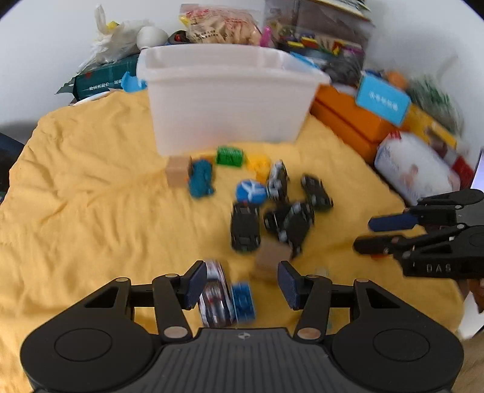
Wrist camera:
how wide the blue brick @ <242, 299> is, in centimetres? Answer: Approx. 1.6 centimetres
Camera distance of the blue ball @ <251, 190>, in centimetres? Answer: Approx. 26.7 centimetres
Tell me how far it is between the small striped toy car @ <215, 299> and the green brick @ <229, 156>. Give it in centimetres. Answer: Approx. 19.2 centimetres
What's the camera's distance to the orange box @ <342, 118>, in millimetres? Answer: Approx. 396 millimetres
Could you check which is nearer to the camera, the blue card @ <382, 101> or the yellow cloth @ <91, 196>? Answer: The yellow cloth
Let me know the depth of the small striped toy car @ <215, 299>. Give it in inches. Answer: Approx. 6.8 inches
